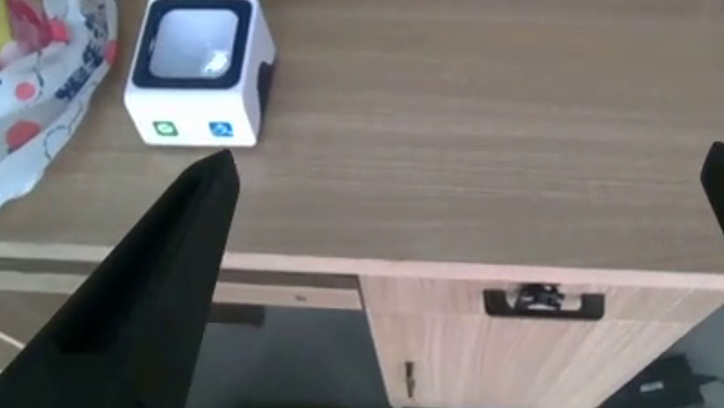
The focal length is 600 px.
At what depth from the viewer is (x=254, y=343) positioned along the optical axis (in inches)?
43.31

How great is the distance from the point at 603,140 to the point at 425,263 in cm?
18.8

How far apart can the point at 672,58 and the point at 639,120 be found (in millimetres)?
86

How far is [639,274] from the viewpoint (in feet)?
1.399

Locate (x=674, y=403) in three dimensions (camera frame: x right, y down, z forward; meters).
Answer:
(0.577, 0.370, 1.041)

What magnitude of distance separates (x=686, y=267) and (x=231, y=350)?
852 mm

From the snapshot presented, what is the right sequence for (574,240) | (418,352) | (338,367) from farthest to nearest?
(338,367)
(418,352)
(574,240)

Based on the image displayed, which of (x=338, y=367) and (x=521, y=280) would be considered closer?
(x=521, y=280)

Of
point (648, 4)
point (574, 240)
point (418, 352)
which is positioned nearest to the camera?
point (574, 240)

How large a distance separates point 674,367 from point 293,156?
94.7 centimetres

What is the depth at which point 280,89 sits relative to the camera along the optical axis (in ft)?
1.679

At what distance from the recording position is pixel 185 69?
47.2 cm

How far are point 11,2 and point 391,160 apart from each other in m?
0.327

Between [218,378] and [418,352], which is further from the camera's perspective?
[218,378]

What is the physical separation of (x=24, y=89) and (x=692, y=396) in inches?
44.52

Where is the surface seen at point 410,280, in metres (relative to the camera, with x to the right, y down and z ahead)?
(0.042, 0.062, 0.485)

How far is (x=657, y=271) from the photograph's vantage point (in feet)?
1.383

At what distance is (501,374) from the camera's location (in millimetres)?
741

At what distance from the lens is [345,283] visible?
0.516 meters

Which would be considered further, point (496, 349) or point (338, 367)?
point (338, 367)

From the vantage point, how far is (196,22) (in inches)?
19.33

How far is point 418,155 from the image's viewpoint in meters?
0.474

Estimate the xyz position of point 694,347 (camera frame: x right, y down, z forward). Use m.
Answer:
(0.659, 0.285, 1.113)
